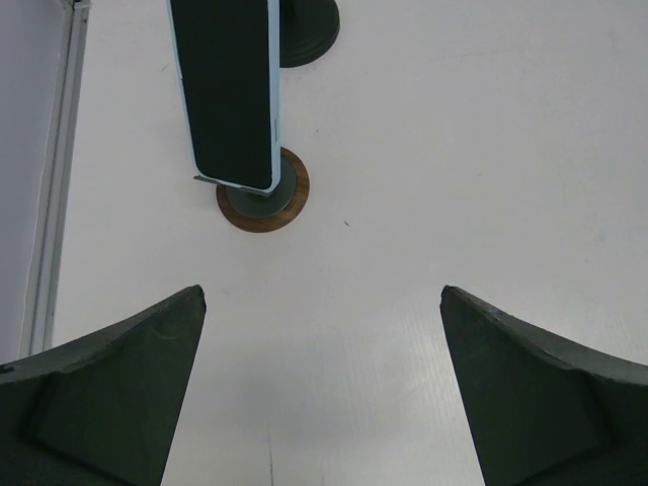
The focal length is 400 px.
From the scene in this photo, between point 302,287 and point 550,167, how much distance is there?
0.26m

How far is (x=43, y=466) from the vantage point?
0.224 ft

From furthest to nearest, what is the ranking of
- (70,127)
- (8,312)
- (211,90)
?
(70,127)
(8,312)
(211,90)

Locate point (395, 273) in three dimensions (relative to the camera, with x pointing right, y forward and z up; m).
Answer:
(0.062, 0.359, -0.022)

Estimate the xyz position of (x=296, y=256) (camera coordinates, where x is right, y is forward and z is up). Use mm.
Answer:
(-28, 373, -7)

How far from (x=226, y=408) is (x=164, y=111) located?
321 millimetres

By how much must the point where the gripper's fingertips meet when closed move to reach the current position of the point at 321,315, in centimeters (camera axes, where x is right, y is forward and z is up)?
(-0.3, 20.6, -4.2)

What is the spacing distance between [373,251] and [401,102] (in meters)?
0.16

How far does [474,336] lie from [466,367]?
0.043ft

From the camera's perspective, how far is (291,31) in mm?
429

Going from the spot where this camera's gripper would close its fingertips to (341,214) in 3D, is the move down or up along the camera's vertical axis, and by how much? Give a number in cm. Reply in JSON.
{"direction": "up", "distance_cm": 5.1}

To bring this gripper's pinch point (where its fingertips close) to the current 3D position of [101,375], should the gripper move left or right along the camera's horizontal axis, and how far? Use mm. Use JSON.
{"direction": "left", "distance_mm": 45}

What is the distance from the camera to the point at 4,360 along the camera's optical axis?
40.7cm

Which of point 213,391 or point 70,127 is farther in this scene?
point 70,127

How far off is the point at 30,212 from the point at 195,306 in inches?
17.71

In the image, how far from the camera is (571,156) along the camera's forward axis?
0.37 metres

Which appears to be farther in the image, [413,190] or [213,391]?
[413,190]

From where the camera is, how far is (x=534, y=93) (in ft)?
1.30

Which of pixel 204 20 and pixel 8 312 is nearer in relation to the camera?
pixel 204 20

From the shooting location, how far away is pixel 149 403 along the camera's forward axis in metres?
0.10

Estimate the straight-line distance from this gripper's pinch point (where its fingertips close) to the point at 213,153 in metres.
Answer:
0.21

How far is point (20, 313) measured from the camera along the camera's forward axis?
432 mm

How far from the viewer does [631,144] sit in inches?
14.56

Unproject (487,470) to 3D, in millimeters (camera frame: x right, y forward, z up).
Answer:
(44, 108, -61)

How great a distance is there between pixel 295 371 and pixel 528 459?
0.27 meters

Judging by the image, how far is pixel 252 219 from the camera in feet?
1.26

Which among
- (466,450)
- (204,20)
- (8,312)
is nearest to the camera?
(204,20)
